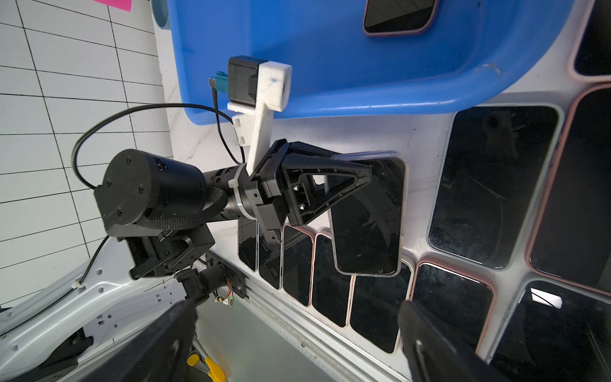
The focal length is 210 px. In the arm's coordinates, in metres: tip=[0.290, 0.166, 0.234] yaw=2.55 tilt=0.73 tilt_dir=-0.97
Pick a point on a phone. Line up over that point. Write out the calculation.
Phone: pixel (367, 224)
Where the gripper would land: (416, 205)
Error right in the image ≈ -0.041 m
Error up in the image ≈ -0.022 m
Image right, in the arm's axes = (cos(yaw), sin(yaw)) = (cos(2.55), sin(2.55)) = (-0.830, 0.558)
Image up, in the arm's axes = (-sin(yaw), cos(yaw)) = (-0.558, -0.830)
Move = error right * image right + error up * image up = -0.041 * (-0.830, 0.558) + (-0.022) * (-0.558, -0.830) = (0.046, -0.005) m
New position = tip + move = (0.290, 0.166) + (0.046, -0.005) = (0.336, 0.161) m
Length of the move = sqrt(0.046^2 + (-0.005)^2) = 0.046 m
Already lined up (within 0.02 m)? 0.046 >= 0.02, so no
